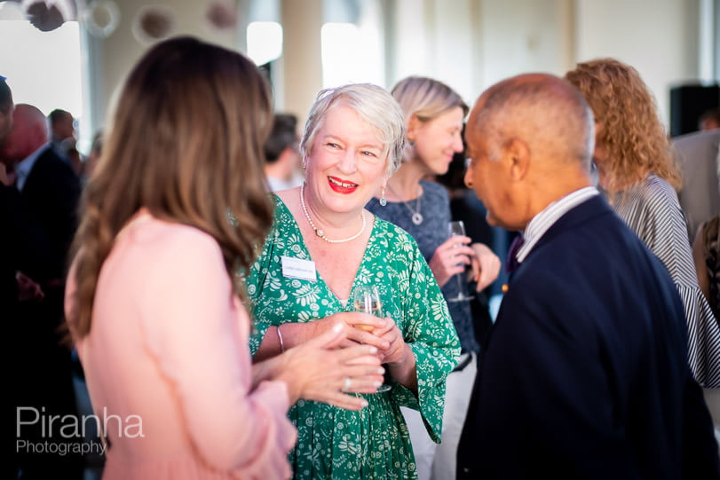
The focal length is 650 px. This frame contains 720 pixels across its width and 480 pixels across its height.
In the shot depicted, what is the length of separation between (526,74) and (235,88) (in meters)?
0.67

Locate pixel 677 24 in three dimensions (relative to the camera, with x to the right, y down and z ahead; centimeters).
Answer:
(439, -298, 891)

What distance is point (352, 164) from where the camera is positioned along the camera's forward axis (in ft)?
6.04

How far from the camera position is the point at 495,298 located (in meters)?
7.01

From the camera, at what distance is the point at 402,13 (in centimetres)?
1002

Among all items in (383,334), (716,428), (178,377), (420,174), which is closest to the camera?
(178,377)

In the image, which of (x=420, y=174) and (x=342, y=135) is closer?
(x=342, y=135)

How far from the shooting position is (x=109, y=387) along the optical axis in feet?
3.57

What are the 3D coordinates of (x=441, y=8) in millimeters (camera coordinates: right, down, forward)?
(1249, -3543, 9875)

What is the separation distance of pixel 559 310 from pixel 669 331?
0.29 meters

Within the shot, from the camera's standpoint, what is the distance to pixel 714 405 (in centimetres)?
233

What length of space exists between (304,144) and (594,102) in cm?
112

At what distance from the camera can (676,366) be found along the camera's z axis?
1334mm

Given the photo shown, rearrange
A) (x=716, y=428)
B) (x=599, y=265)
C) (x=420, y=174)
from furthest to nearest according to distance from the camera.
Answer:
(x=420, y=174) → (x=716, y=428) → (x=599, y=265)

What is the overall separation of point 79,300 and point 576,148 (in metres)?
1.03

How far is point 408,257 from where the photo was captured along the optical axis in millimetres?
1985

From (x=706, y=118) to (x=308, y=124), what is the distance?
5969 mm

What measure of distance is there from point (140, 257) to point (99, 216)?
0.13 metres

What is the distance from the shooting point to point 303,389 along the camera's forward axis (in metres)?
1.27

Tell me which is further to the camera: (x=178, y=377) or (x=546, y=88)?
(x=546, y=88)

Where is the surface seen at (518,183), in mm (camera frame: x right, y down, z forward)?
(347, -124, 1409)

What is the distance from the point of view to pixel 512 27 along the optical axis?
980cm

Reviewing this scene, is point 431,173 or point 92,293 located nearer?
point 92,293
